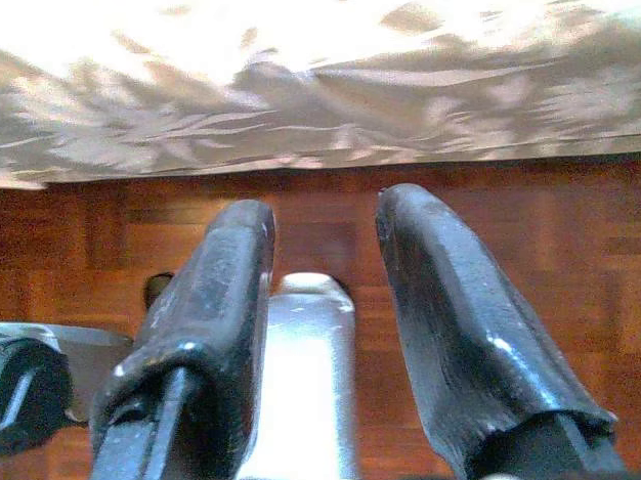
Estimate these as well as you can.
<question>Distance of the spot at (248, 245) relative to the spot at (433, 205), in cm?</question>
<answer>3.7</answer>
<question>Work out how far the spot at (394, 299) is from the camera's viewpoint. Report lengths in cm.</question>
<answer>9.3</answer>
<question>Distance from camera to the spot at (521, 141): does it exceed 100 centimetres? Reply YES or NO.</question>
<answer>NO</answer>
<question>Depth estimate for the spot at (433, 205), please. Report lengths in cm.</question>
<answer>8.1</answer>
